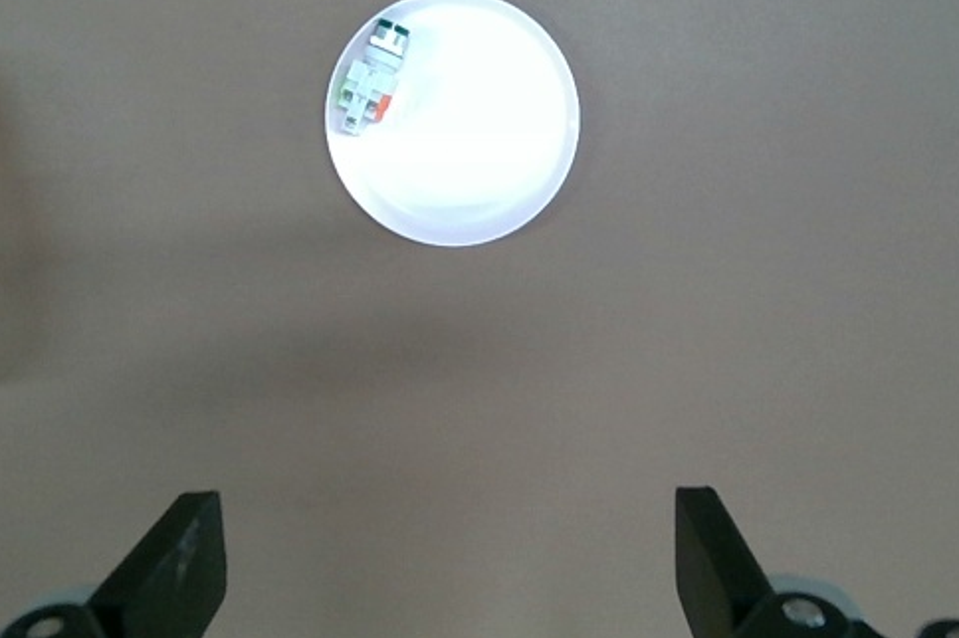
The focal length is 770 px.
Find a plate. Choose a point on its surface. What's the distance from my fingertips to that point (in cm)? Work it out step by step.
Where the fingertips would meet: pixel (449, 504), depth ~ 16.4 cm
Plate: pixel (466, 157), depth ~ 57.6 cm
Forward = object depth - fingertip depth = 57.6 - 16.4 = 41.2 cm
Right of the fingertips ~ -1.4 cm
Down from the fingertips ~ -11.0 cm
Total distance = sqrt(forward**2 + right**2 + down**2) = sqrt(41.2**2 + (-1.4)**2 + (-11.0)**2) = 42.7 cm
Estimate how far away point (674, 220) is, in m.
0.583
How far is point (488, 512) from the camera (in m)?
0.616
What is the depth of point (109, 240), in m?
0.586
